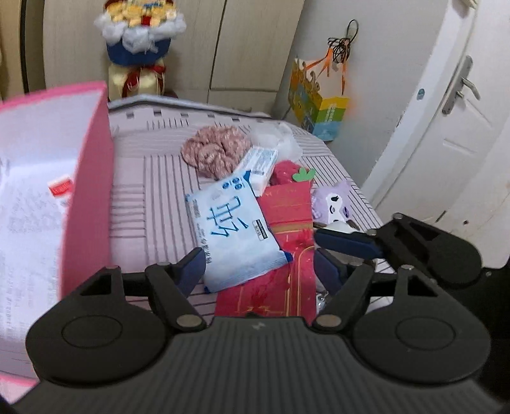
What's the distance between the red plush strawberry at (287, 170) and the striped table at (150, 178), in inches? A rough figure will do. Tell me briefly.
Estimated: 7 inches.
Guess how far the small white tissue pack at (260, 166) is from the lens. I need it in inches. A rough figure will do. Tell me briefly.
Its depth is about 12 inches.
What is the depth value of the striped table at (150, 178), in inches? A rough figure will do. Tell me briefly.
It's roughly 11 inches from the lens.
Can you estimate how wide the pink scrunchie at (215, 150) actually is, in inches? A rough figure will do. Tell me briefly.
It's about 3 inches across.
